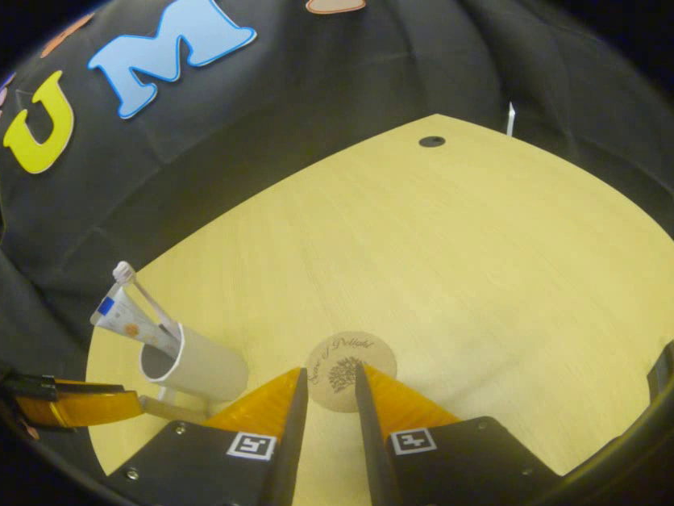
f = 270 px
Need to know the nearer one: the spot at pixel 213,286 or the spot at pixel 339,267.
spot at pixel 339,267

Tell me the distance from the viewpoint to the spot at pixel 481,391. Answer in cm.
16.8

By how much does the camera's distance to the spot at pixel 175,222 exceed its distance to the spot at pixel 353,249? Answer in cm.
20.4

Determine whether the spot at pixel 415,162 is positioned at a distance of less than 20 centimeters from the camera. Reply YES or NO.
NO

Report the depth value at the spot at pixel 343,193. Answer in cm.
45.1

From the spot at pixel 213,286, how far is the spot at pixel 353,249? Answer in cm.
25.3

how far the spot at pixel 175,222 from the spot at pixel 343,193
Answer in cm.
42.7

